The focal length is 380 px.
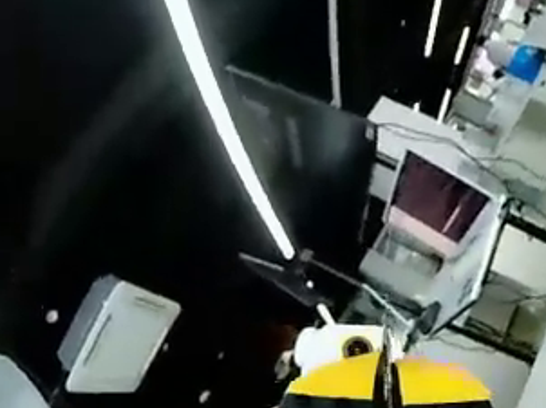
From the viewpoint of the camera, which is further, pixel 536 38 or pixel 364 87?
pixel 364 87

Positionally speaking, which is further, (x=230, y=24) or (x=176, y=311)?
(x=176, y=311)

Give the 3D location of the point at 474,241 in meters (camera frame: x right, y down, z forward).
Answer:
(0.458, 0.091, 0.788)

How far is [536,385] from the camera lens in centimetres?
39.0

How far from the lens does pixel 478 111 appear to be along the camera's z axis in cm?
499.7

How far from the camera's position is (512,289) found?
1.728 meters

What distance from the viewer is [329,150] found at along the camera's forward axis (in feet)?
2.695

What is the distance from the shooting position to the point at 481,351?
1529 mm

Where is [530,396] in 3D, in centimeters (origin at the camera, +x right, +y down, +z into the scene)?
(33.0, 27.9, 38.9)

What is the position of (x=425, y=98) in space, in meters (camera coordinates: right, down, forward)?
(2.396, -1.712, 5.594)

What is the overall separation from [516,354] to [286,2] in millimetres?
2888

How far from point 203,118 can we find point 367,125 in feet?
7.469

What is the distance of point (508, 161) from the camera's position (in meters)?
3.082

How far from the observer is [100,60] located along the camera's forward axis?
194.3 cm

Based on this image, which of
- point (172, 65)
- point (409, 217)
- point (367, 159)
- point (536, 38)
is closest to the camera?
point (367, 159)

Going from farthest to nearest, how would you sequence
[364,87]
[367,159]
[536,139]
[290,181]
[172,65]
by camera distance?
[364,87]
[536,139]
[172,65]
[290,181]
[367,159]

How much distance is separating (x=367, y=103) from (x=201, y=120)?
2.678m

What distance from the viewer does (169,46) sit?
2.237 meters

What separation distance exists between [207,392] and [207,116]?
3539 mm

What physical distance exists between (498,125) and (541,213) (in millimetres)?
993

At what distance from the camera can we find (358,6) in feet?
11.141

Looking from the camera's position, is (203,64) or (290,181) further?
(203,64)

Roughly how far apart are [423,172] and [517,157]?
2.951 meters
